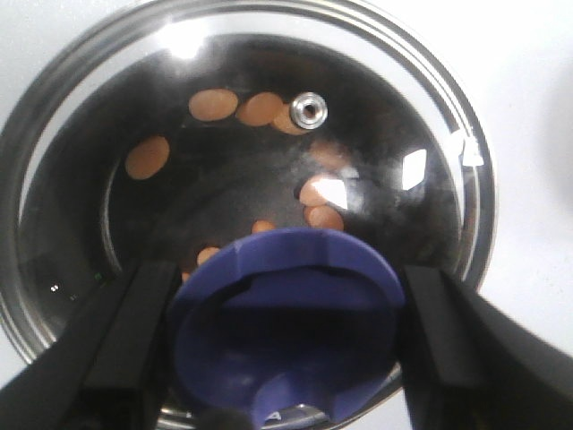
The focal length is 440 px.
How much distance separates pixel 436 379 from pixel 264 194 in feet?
0.597

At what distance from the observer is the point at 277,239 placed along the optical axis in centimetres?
9.6

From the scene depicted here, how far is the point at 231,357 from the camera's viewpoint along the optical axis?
4.14 inches

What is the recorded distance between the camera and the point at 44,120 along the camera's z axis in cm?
18.8

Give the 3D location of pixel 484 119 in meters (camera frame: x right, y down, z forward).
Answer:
(0.123, -0.047, 0.276)

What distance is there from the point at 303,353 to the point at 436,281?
0.037 meters

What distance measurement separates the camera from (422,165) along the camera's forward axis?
250mm

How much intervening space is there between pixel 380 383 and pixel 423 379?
0.023m

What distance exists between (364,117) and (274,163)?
2.23 inches

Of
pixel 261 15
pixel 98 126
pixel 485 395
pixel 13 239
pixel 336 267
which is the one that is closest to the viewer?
pixel 485 395

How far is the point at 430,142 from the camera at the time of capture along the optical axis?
249 millimetres

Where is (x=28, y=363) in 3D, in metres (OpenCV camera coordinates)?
(-0.106, 0.069, 0.181)

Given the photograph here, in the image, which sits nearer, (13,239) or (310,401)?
(310,401)

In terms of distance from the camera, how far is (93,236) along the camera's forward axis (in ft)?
0.745

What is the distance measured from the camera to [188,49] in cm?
21.3

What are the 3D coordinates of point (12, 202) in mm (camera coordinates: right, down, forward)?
(-112, 3, 181)

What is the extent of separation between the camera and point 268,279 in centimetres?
10.0

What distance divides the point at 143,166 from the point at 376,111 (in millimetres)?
130

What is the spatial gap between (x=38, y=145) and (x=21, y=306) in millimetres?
66

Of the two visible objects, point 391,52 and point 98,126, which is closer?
point 98,126

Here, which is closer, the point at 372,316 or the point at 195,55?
the point at 372,316

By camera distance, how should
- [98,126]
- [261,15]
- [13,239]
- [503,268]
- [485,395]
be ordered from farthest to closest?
[503,268] > [261,15] > [98,126] > [13,239] > [485,395]

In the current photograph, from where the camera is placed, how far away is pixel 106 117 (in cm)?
20.8
